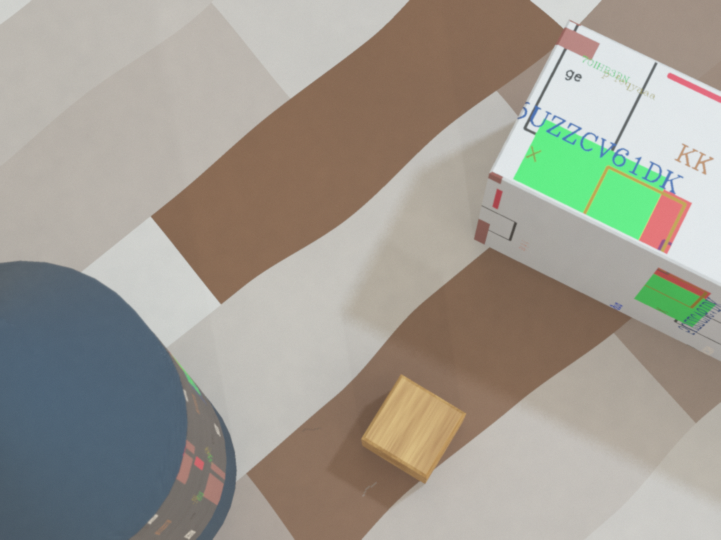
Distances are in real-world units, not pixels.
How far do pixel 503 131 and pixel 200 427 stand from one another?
197 millimetres

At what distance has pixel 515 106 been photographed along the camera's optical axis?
0.619 metres

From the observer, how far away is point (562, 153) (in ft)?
1.696

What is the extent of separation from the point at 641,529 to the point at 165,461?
0.231 m

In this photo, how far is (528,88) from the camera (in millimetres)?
620

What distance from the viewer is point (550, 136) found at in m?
0.518

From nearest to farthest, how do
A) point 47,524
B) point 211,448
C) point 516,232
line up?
point 47,524
point 211,448
point 516,232

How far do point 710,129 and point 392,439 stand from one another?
15.0 cm

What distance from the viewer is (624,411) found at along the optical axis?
59.5 cm

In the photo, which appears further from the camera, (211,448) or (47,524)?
(211,448)

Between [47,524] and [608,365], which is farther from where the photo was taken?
[608,365]

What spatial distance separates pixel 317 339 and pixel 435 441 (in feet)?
0.208

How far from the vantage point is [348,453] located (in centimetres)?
59.3

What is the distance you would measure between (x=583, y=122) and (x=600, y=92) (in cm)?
1.1

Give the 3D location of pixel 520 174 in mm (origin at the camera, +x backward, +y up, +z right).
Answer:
(-516, 30, 50)

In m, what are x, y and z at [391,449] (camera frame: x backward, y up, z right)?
(-0.567, -0.062, 0.010)

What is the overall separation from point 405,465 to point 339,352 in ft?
0.180

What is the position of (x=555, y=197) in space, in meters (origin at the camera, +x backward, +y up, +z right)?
(-0.514, 0.023, 0.061)

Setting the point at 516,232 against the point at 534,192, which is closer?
the point at 534,192

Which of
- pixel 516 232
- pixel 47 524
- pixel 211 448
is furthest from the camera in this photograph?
pixel 516 232

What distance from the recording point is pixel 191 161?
0.616 meters

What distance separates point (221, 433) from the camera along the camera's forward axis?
0.549 metres

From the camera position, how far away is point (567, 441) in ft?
1.945
